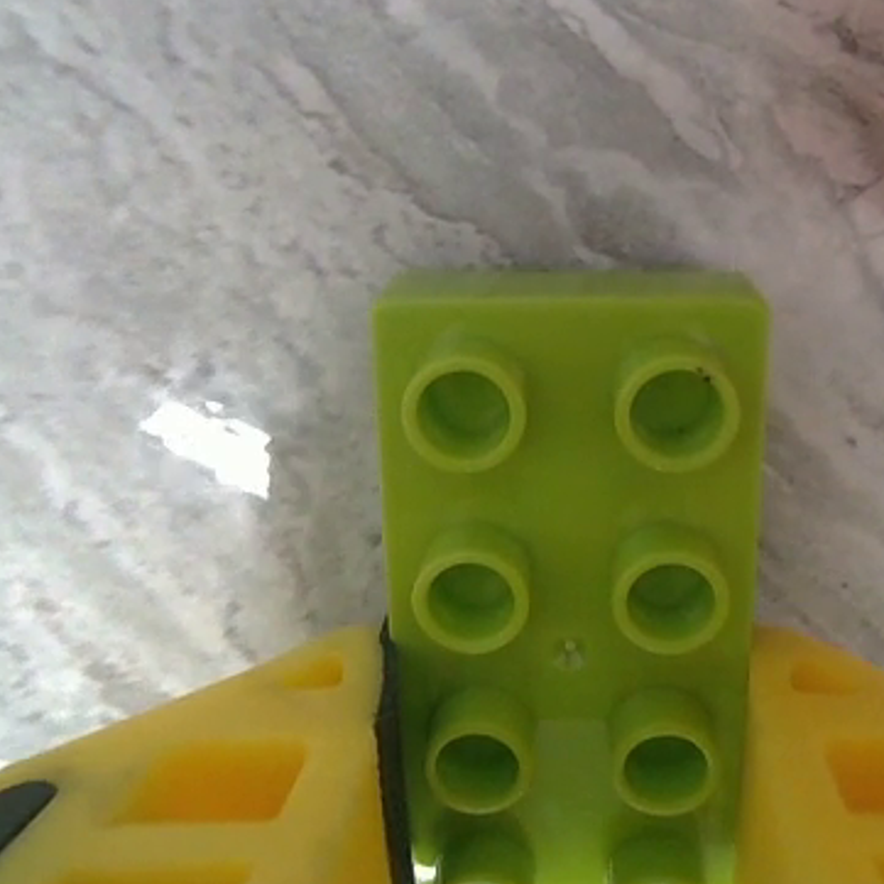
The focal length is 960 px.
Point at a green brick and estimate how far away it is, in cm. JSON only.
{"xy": [574, 415], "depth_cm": 7.6}
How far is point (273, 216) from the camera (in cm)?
8.7
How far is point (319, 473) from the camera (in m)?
0.093
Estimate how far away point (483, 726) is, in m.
0.079
